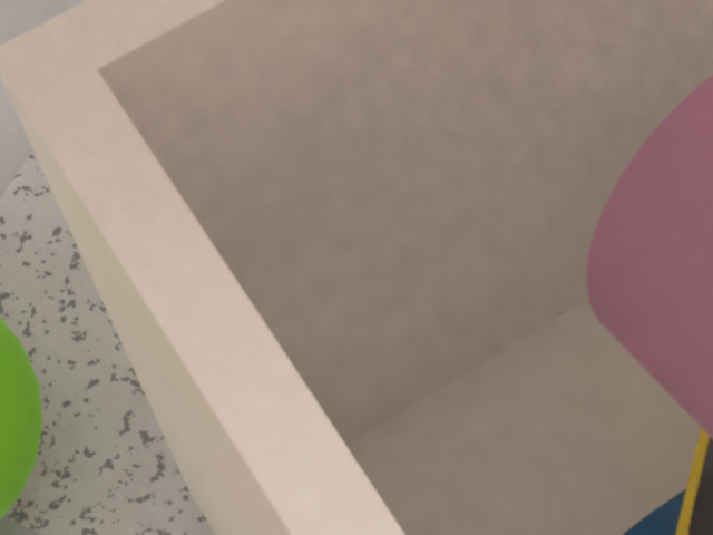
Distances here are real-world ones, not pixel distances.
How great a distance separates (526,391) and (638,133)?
3.73 inches

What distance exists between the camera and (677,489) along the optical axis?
1.519 ft

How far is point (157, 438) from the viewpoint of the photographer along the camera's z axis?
48.3cm

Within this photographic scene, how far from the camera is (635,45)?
0.379 metres

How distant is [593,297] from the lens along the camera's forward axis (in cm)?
29.1

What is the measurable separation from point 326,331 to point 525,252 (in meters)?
0.063

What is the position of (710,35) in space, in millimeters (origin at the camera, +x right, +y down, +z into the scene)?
(84, -55, 397)

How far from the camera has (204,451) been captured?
1.044ft

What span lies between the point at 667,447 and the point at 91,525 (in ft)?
0.538

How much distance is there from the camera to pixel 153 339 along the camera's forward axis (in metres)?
0.284

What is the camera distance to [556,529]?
0.460 meters

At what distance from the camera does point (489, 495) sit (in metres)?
0.466

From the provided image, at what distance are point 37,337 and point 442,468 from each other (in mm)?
129

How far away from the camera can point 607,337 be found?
48.5 cm

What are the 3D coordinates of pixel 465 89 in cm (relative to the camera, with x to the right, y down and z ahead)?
(2.3, -3.7, 35.1)

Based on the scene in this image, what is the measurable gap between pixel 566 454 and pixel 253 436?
23.8cm

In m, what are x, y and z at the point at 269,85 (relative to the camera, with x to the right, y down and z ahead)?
(-0.016, -0.034, 0.309)
